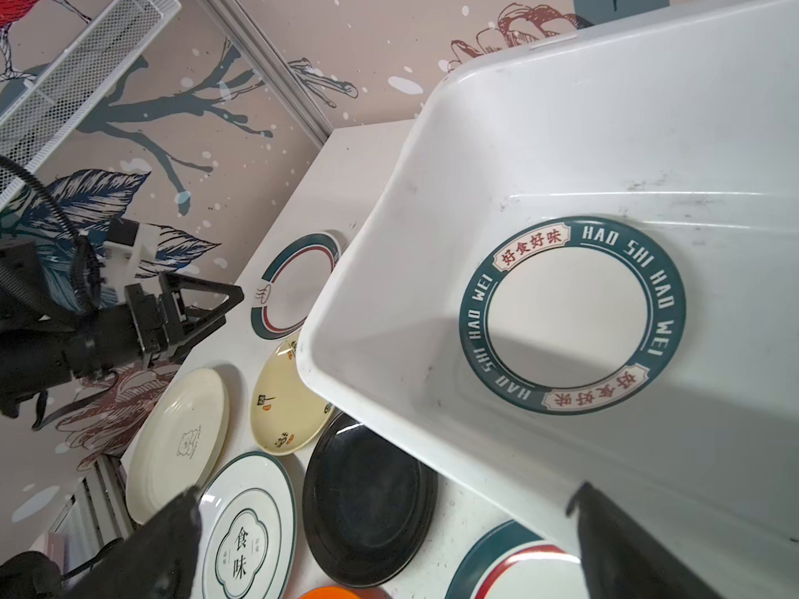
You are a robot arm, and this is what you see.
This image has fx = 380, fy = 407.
**Question:** Tell the distance of the fingers tips to the lettered plate at (247, 500).
**Answer:** 16.3 inches

